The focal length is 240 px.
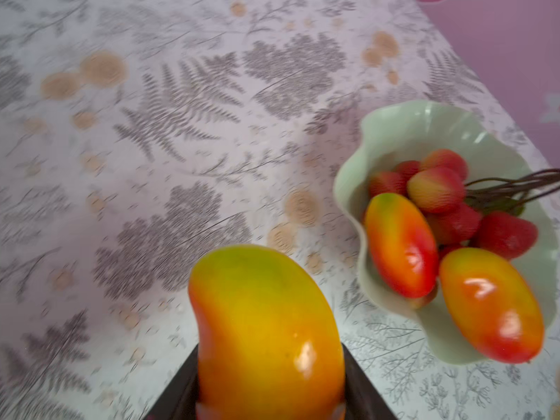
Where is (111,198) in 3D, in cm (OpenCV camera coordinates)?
(-14.7, -0.9, 20.0)

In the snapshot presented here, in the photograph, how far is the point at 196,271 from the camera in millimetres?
83

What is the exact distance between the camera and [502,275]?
0.166m

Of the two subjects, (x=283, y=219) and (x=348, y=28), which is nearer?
(x=283, y=219)

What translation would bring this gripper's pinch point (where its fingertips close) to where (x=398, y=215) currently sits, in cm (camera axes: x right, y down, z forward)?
(9.7, -5.0, 9.6)

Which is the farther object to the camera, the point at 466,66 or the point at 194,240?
the point at 466,66

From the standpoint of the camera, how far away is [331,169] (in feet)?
0.868

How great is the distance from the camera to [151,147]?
0.221 m

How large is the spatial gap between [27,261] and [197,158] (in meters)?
0.152

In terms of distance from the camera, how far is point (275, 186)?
24.2cm

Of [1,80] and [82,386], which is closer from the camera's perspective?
[82,386]

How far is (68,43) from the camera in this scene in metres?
0.230

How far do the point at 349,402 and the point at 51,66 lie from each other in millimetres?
334

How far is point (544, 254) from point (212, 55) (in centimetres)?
38.3

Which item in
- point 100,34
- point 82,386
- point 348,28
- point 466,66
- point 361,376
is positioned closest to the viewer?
point 361,376

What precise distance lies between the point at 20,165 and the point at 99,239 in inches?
3.50

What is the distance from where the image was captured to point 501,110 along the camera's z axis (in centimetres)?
36.9

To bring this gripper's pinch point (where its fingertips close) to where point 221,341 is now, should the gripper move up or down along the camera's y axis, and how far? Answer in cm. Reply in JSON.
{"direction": "up", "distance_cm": 1.7}

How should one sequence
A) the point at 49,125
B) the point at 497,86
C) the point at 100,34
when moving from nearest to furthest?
1. the point at 49,125
2. the point at 100,34
3. the point at 497,86

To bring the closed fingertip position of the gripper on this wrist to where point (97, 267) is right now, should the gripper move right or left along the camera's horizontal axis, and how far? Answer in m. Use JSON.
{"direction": "left", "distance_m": 0.144}

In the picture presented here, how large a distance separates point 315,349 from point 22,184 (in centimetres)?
25.8

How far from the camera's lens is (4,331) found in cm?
15.8

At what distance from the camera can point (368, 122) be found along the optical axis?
21.8cm

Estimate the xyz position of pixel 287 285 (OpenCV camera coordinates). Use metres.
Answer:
(0.002, 0.023, 0.076)

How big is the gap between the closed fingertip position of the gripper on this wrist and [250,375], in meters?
0.030

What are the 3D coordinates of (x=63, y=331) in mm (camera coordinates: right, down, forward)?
(-162, 85, 167)

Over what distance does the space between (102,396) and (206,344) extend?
0.164m
